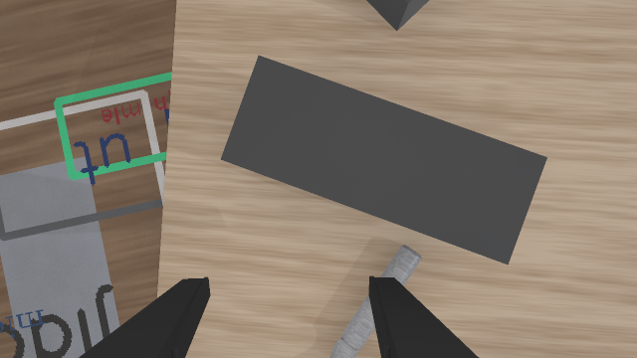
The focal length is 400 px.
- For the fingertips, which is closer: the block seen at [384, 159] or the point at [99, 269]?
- The block seen at [384, 159]
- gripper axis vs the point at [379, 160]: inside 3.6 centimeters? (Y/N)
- N
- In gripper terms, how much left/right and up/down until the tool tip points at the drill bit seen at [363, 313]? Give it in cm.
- 3.0 centimeters to the right; 3.1 centimeters down
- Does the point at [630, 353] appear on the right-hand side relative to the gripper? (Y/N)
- Y
